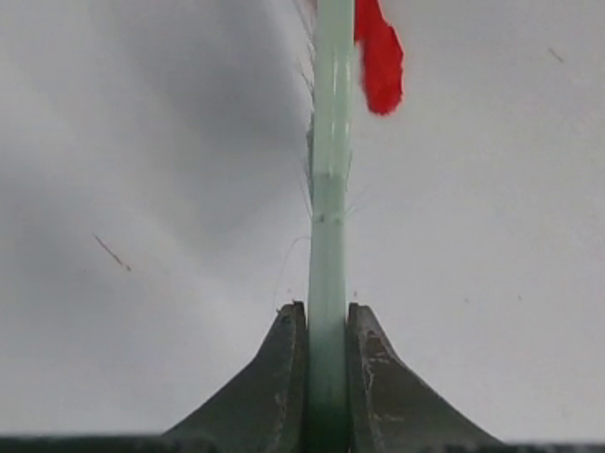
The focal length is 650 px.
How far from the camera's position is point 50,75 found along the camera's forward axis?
321mm

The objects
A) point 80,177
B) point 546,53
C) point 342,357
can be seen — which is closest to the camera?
point 342,357

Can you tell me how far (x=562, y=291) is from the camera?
315mm

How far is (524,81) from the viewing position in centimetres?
30.6

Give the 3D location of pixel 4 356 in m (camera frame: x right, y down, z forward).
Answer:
(-0.153, 0.067, 0.338)

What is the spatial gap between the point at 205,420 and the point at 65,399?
0.926 feet

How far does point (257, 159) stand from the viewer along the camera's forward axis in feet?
1.045

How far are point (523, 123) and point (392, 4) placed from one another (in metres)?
0.086

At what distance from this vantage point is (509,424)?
1.061ft

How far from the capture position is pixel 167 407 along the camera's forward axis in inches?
13.17

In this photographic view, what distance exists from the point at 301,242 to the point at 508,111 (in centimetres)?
12.0

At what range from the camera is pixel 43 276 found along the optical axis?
0.332 m

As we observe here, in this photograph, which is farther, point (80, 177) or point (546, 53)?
point (80, 177)

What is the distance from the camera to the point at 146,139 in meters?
0.321

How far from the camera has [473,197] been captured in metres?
0.313

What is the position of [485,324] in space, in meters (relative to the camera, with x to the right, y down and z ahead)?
(0.093, 0.050, 0.319)

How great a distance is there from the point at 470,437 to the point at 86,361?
0.292 m

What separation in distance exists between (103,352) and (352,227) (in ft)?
0.470

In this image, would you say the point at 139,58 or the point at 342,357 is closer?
the point at 342,357

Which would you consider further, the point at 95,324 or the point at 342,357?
the point at 95,324

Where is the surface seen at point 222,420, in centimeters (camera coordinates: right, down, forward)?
(-1.0, 2.6, 8.5)

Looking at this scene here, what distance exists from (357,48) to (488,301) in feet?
0.462

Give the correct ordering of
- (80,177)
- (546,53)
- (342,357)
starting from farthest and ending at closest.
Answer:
(80,177)
(546,53)
(342,357)
